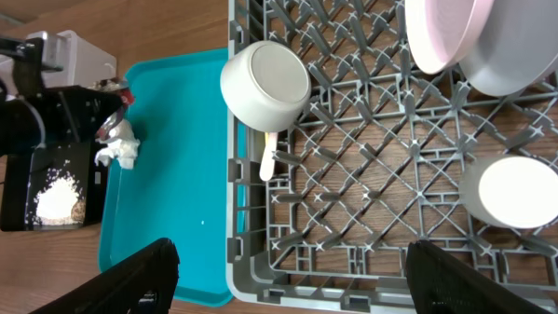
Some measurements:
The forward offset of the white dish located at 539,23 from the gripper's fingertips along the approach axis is twenty-one centimetres.
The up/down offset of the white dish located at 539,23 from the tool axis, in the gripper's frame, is six centimetres up.
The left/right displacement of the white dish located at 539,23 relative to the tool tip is twenty-one centimetres right.
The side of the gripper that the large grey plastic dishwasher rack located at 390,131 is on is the right.
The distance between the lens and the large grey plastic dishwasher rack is thirty-eight centimetres.
